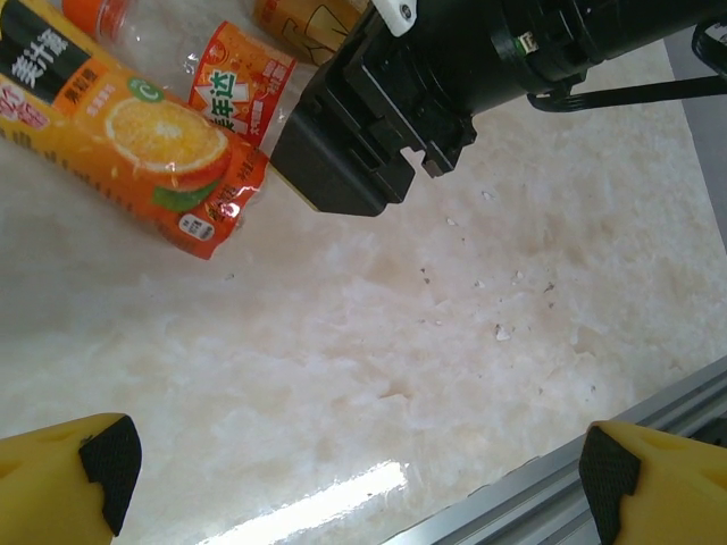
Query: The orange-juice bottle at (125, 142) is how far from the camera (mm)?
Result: 184 mm
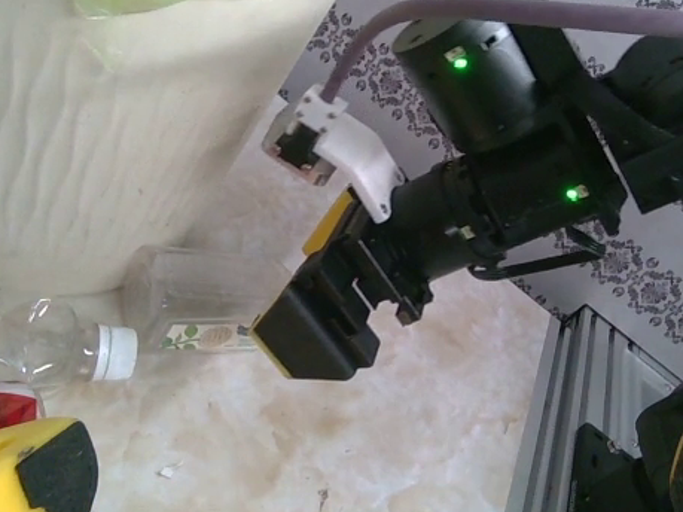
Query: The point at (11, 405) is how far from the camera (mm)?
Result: 266 mm
